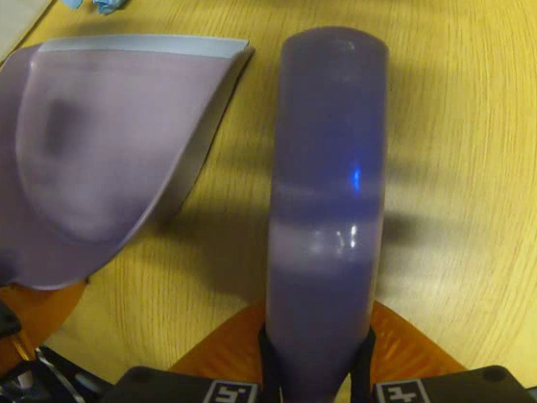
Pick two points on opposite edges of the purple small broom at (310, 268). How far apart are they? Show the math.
Physical size: about 3.4 cm
Edges: (268, 267), (375, 272)
Size in the image = sqrt((375 - 268)^2 + (272 - 267)^2) = 107 px
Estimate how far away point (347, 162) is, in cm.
8.6
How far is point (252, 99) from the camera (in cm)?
14.3
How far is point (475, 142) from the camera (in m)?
0.13
